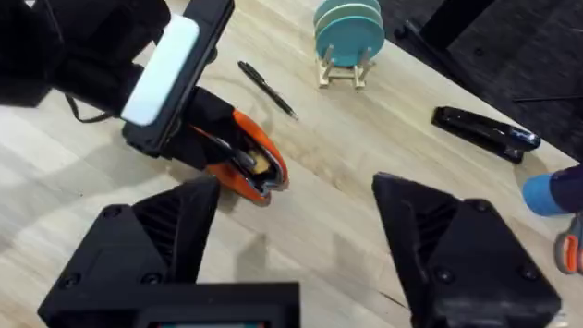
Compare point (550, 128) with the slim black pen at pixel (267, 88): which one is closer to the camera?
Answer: The slim black pen at pixel (267, 88)
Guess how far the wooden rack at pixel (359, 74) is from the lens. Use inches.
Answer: 23.9 inches
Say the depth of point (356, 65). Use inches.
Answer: 24.1 inches
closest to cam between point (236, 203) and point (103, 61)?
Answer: Point (103, 61)
